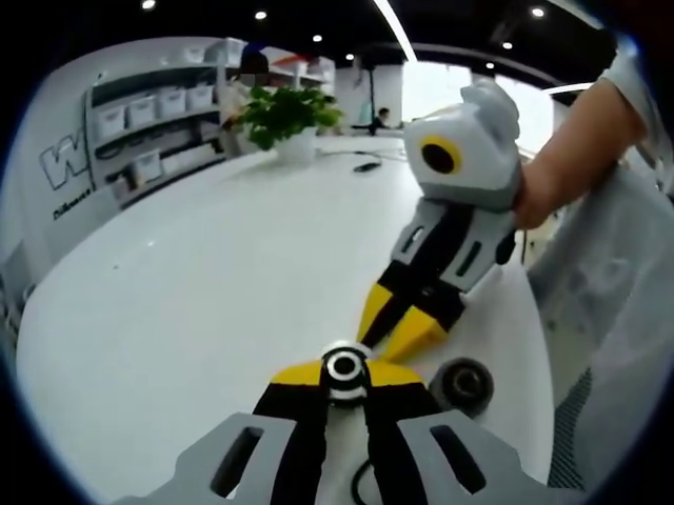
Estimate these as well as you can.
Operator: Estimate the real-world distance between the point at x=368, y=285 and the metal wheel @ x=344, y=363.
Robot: 0.093 m
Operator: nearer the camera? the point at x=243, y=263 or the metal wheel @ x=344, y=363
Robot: The metal wheel @ x=344, y=363
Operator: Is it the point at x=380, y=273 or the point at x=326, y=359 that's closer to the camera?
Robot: The point at x=326, y=359
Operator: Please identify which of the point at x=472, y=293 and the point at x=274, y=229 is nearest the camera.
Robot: The point at x=472, y=293
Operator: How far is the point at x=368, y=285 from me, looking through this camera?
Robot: 0.209 m
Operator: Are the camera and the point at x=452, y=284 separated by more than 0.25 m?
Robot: Nope
